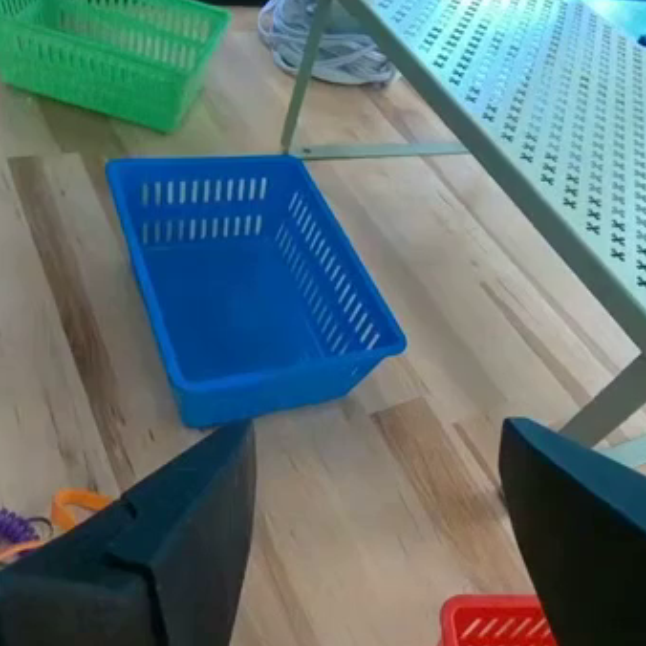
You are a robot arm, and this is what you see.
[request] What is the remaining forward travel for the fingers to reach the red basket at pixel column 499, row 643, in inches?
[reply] 3.6 inches
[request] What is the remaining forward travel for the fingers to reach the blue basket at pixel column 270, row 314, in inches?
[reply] 9.7 inches
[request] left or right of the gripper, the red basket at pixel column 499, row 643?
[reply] right
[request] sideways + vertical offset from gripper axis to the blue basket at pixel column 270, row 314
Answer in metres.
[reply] left by 0.047 metres and down by 0.061 metres
